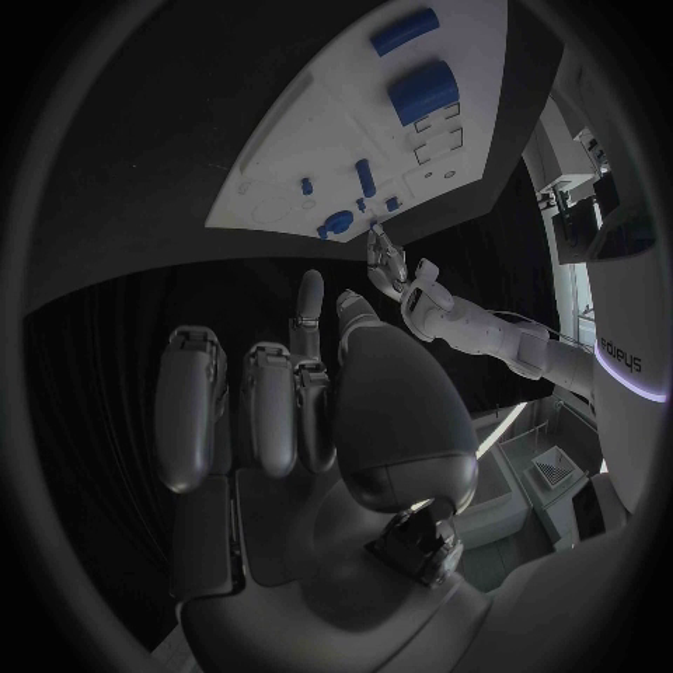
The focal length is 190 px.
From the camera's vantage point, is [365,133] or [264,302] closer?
[365,133]

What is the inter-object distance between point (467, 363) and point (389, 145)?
1201 mm

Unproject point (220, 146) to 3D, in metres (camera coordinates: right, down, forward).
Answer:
(-0.109, -0.149, 0.129)

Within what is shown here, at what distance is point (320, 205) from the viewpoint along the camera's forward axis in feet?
0.968

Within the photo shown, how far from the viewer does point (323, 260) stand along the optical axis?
0.620 m

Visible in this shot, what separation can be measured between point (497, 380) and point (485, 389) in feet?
0.321

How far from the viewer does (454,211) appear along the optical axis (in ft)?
1.562

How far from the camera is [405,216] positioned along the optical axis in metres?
0.457

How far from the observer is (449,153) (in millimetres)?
205

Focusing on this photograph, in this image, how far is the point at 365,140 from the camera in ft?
0.537

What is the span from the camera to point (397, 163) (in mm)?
226

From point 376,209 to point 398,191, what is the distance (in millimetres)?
68

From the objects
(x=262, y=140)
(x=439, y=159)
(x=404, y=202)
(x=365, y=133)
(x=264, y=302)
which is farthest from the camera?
(x=264, y=302)

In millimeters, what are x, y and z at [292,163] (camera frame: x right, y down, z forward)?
(-43, -149, 167)

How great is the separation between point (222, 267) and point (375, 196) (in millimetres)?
336

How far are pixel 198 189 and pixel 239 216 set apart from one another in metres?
0.078

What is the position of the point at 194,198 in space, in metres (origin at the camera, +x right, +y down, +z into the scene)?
(-0.169, -0.135, 0.170)

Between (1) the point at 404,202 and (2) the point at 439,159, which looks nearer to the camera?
(2) the point at 439,159

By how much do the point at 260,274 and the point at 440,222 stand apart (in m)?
0.614

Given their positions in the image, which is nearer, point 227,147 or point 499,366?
point 227,147

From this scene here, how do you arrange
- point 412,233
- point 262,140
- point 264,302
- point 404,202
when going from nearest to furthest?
point 262,140 < point 404,202 < point 264,302 < point 412,233

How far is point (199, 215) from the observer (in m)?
0.201

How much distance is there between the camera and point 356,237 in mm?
520
